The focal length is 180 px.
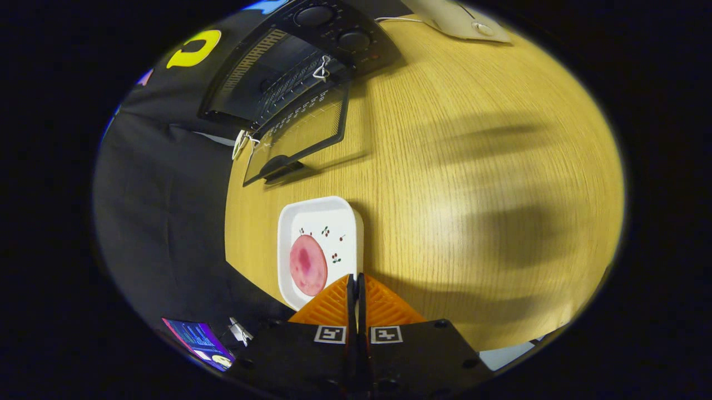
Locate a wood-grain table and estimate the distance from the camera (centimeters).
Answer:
(473, 183), 12.2 centimeters

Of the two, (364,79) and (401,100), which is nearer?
(401,100)

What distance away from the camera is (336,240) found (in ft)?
0.587

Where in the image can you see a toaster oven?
(295, 61)

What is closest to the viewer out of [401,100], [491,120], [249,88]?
[491,120]

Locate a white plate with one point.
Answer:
(325, 222)

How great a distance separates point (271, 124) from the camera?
0.840ft

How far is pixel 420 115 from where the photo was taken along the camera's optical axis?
15.1cm

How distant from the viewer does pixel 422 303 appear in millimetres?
135

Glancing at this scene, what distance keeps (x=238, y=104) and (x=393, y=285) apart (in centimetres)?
44.6

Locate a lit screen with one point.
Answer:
(197,340)

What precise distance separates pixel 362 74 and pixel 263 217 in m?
0.336

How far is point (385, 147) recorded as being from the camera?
0.172 m

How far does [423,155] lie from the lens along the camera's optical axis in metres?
0.150

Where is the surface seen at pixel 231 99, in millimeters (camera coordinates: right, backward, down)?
(-266, -235, -256)

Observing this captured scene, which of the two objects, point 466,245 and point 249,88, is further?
point 249,88

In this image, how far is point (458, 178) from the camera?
12.9 centimetres

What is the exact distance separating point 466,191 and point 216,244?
1195 mm

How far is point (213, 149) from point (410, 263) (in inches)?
45.79

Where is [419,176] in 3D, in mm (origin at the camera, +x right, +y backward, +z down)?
(51, -150, -30)

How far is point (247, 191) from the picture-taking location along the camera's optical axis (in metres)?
0.408
